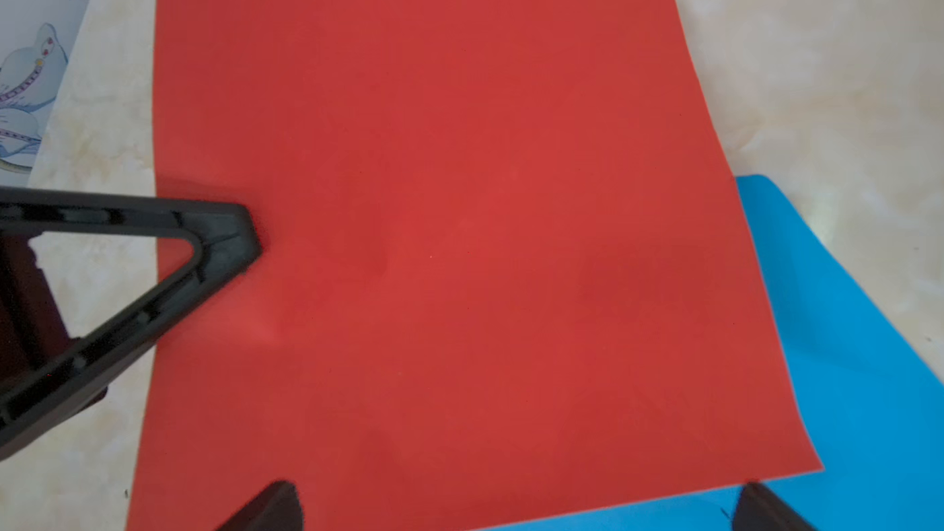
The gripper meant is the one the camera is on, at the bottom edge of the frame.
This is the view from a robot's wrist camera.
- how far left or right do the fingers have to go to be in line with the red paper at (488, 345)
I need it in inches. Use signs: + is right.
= -0.4
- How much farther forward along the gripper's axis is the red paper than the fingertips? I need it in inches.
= 2.1
